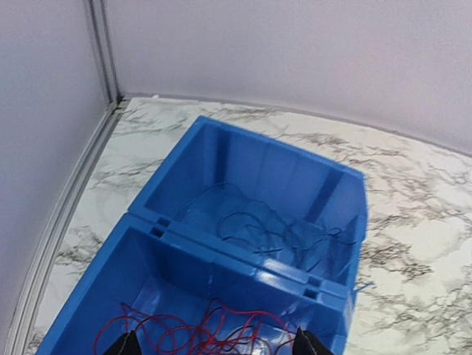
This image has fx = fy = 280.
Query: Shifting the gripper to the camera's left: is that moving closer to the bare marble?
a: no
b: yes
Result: a: no
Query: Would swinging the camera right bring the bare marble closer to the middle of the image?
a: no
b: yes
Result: b: yes
